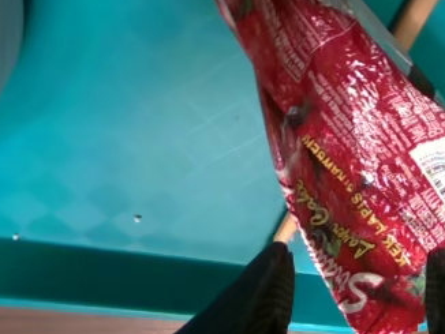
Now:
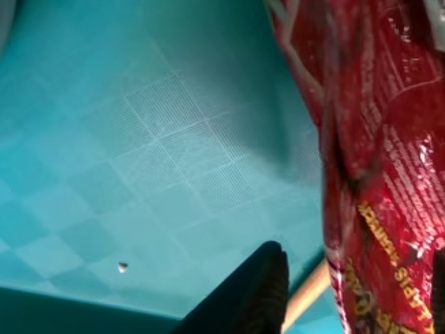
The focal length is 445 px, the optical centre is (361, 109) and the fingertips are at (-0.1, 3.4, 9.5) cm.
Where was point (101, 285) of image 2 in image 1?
[124, 235]
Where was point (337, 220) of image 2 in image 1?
[282, 148]
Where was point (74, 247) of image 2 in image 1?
[98, 206]
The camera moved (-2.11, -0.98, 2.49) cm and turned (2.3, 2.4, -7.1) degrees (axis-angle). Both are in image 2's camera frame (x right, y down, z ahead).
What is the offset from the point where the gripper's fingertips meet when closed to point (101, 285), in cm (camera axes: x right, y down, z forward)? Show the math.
Match in image 1: (124, 235)
Lens distortion: small
Corrected for the turn = (124, 235) rotated by (-2.3, -2.4, 7.1) degrees = (81, 225)
Shift in y = 225 - 285 = -60 px
Pixels from centre = 225 - 109 = 116 px
Depth = (focal length * move down - pixels from centre * move ahead) / shift = (445 * (-0.98) - 116 * 2.49) / (-60) = (-436.1 - 288.84) / (-60) = -724.94 / (-60) = 12.1 cm
Right of the camera ~ -7.2 cm
Down from the camera ~ 4.9 cm
From the fingertips = (right, down, depth) - fingertips = (-7.2, 4.9, 12.1) - (-0.1, 3.4, 9.5) = (-7.1, 1.5, 2.6) cm
Between the fingers? no
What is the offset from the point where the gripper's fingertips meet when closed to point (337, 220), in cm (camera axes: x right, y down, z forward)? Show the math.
Match in image 1: (282, 148)
Lens distortion: small
Corrected for the turn = (282, 148) rotated by (-2.3, -2.4, 7.1) degrees = (257, 155)
Shift in x = 257 - 337 = -80 px
Pixels from centre = 257 - 361 = -104 px
Depth = (focal length * move right - pixels from centre * move ahead) / shift = (445 * (-2.11) - (-104) * 2.49) / (-80) = (-938.95 - (-258.96)) / (-80) = -679.99 / (-80) = 8.5 cm
Right of the camera = (x - centre x) * depth / focal length = (337 - 361) * 8.5 / 445 = -0.5 cm
Down from the camera = (y - centre y) * depth / focal length = (220 - 109) * 8.5 / 445 = 2.1 cm
From the fingertips = (right, down, depth) - fingertips = (-0.5, 2.1, 8.5) - (-0.1, 3.4, 9.5) = (-0.4, -1.3, -1.0) cm
Between the fingers? maybe
